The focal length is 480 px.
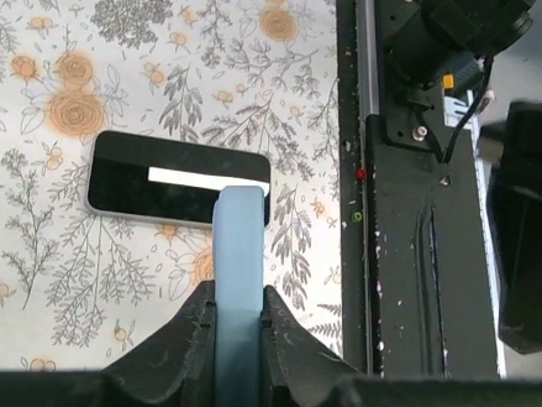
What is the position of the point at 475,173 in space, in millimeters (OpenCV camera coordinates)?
(209, -30, 505)

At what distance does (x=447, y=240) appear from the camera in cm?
46.2

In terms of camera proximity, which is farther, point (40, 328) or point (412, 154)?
point (412, 154)

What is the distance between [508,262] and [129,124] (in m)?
0.31

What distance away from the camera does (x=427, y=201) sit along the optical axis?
18.55 inches

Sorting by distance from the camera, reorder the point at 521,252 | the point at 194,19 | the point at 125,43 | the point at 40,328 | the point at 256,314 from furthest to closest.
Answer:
the point at 194,19 → the point at 125,43 → the point at 40,328 → the point at 521,252 → the point at 256,314

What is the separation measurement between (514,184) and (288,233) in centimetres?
27.6

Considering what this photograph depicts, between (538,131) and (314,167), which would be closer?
(538,131)

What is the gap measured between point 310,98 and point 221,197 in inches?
14.35

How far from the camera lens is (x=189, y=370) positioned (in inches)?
3.13

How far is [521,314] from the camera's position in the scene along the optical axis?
0.17 meters

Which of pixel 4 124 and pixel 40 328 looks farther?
pixel 4 124

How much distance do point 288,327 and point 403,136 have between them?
40.5 centimetres

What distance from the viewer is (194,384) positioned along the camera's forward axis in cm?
7.3

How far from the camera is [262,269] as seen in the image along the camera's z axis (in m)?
0.12

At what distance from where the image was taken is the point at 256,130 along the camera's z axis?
17.21 inches

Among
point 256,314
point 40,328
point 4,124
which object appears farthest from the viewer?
point 4,124

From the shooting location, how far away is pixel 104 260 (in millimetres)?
352

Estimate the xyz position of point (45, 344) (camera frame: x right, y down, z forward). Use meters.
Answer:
(-0.156, 0.097, 0.318)

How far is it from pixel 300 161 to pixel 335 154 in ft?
0.12

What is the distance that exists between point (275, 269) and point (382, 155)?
16.2cm

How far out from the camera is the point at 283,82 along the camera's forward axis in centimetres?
46.6

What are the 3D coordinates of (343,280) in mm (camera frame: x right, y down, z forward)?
(63, 67, 421)
